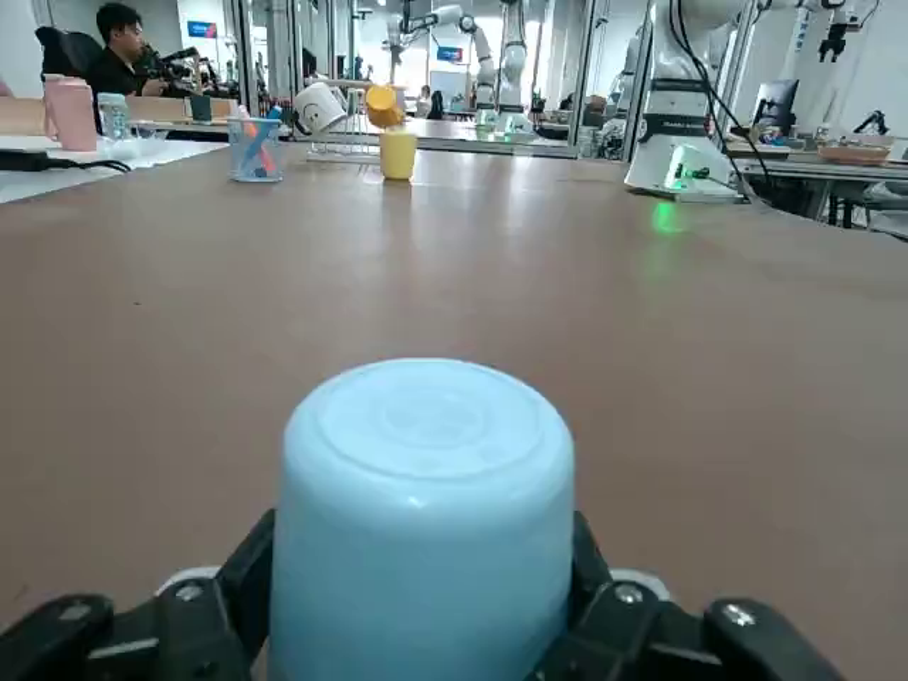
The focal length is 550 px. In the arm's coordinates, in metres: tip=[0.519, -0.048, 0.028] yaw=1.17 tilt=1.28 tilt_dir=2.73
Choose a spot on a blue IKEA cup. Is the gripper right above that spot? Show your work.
Blue IKEA cup: pixel (427, 497)
Spot straight below the gripper: (427, 526)
Error right in the image ~ 0.002 m
Error up in the image ~ -0.048 m (measured parallel to the ground, though from here the point appears above the landing spot)
Image right, in the arm's axes = (cos(yaw), sin(yaw)) = (cos(1.17), sin(1.17)) = (0.390, 0.921)
Image up, in the arm's axes = (-sin(yaw), cos(yaw)) = (-0.921, 0.390)
Move = error right * image right + error up * image up = 0.002 * (0.390, 0.921) + (-0.048) * (-0.921, 0.390) = (0.045, -0.017) m
New position = tip + move = (0.519, -0.048) + (0.045, -0.017) = (0.564, -0.065) m
Length of the move = sqrt(0.045**2 + (-0.017)**2) = 0.048 m
Lined up (within 0.02 m)? 0.048 >= 0.02, so no
